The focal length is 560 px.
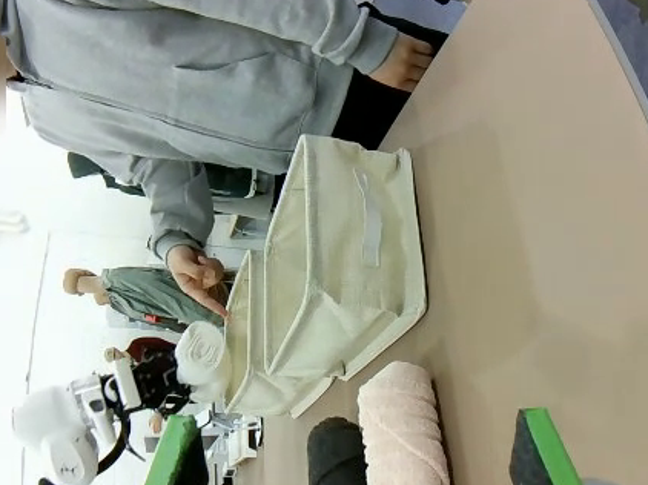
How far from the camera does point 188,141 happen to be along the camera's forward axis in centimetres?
84.0

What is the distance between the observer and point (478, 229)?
1.614ft

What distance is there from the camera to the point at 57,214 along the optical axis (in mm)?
4924

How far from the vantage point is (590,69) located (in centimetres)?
36.3

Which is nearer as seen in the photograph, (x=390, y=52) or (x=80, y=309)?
(x=390, y=52)

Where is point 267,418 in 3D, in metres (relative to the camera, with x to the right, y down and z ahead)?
(-0.138, 0.416, 1.276)

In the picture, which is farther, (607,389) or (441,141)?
(441,141)

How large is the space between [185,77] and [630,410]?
26.72 inches

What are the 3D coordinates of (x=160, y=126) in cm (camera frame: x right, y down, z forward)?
(-24.8, -17.6, 80.7)

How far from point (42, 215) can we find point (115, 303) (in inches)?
110.19

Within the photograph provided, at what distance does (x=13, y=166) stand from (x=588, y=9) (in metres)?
4.967

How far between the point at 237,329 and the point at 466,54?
69.5 cm

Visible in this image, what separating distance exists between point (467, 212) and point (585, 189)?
0.535 ft

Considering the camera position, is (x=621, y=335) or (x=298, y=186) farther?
(x=298, y=186)

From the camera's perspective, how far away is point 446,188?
56.3 centimetres

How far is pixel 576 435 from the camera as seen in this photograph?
0.333 m

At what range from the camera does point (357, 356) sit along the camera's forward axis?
711 millimetres

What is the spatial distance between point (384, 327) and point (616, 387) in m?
0.328

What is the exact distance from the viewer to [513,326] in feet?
1.392

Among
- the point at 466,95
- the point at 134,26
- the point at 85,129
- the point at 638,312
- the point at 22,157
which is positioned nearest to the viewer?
the point at 638,312

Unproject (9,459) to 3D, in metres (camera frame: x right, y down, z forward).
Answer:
(-2.512, 1.644, 3.667)

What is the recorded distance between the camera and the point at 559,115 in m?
0.396

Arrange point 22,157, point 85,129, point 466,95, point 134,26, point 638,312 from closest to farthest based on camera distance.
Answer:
point 638,312 → point 466,95 → point 134,26 → point 85,129 → point 22,157
